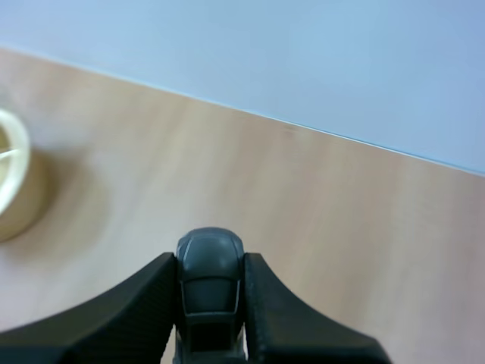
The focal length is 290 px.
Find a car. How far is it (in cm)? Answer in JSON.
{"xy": [210, 282], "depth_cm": 10.7}
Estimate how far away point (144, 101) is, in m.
0.393
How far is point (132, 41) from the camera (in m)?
0.341
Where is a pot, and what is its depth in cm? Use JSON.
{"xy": [14, 182], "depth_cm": 30.2}
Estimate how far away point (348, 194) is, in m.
0.312
